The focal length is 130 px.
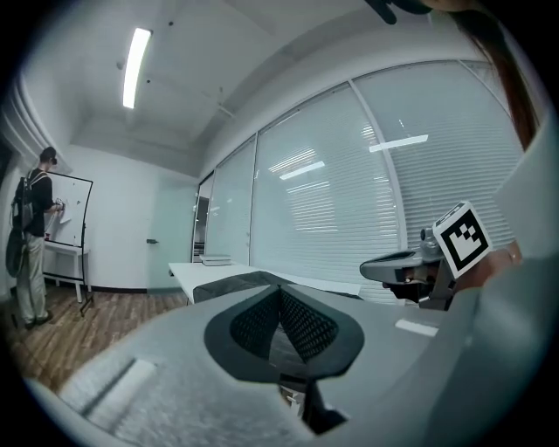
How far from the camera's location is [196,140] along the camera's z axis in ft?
8.40

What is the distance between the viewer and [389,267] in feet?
0.50

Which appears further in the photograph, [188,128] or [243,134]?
[188,128]

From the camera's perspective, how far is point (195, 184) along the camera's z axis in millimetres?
2607

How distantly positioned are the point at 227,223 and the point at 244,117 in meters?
1.71

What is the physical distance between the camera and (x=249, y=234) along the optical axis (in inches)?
46.90

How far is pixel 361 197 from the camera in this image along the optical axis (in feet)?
2.15

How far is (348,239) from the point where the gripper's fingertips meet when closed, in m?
0.67

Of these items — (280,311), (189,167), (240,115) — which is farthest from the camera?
(189,167)

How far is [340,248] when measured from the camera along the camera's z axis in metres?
0.69

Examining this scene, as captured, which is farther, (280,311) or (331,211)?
(331,211)

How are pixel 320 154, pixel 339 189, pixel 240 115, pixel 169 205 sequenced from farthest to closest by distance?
pixel 169 205 > pixel 240 115 > pixel 320 154 > pixel 339 189

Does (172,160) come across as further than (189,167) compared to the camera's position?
No

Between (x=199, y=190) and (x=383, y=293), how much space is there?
10.940 feet

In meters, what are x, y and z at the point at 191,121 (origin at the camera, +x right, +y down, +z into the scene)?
(-1.842, -2.084, 2.047)

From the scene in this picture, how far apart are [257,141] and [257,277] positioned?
1.45m

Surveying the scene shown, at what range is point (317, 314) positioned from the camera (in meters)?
0.07

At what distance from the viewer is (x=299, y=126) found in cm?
101.8

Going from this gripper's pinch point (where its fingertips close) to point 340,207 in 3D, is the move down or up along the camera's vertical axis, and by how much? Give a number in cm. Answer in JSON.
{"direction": "up", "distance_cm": 13.5}

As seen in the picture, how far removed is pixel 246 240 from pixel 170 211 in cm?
213.3

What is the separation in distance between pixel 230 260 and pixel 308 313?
1.19 m

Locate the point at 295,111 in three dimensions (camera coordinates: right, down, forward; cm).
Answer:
(15.4, -109.5, 107.8)

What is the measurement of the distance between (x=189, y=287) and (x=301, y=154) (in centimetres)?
110.6

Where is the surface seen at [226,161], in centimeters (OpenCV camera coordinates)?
(-83.1, -92.8, 186.7)

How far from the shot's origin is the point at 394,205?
536 mm

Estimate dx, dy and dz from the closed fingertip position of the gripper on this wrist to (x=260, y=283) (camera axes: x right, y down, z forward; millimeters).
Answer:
(-78, 172, 340)

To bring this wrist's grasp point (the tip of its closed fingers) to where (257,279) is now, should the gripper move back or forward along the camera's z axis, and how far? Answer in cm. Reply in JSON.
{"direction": "forward", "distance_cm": 34.6}
